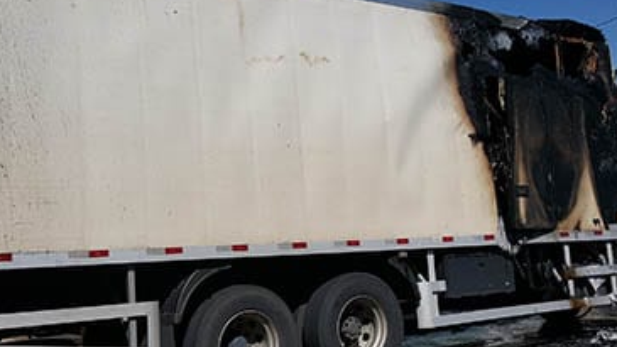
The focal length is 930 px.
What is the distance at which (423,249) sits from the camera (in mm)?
8853

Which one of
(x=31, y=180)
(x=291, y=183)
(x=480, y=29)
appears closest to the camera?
(x=31, y=180)

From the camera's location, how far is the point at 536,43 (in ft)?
34.8

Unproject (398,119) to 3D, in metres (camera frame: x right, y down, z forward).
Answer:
(0.84, -0.51, 8.76)

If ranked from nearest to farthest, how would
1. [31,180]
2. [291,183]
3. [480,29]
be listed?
[31,180]
[291,183]
[480,29]

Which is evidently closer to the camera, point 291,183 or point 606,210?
point 291,183

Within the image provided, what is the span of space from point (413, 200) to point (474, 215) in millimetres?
910

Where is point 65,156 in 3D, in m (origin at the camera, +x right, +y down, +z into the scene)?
(-1.73, -0.12, 6.64)

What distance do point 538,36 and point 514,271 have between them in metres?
2.75

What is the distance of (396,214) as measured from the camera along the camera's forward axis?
8613 millimetres

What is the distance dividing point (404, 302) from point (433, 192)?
1.09 meters

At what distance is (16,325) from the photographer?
6333 mm

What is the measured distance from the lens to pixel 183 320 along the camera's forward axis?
24.1 feet

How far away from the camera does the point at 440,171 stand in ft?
29.7

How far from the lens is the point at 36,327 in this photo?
6.58 metres

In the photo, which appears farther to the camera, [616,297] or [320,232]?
[616,297]

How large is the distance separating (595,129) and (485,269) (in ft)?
8.18

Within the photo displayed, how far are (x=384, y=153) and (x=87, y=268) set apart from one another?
3.05m

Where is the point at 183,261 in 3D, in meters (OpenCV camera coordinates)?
(-0.97, 0.68, 7.22)

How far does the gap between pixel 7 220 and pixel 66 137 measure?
0.73m

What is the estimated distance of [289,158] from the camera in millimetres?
7919

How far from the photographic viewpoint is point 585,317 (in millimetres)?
13563

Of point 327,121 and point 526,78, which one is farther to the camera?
point 526,78
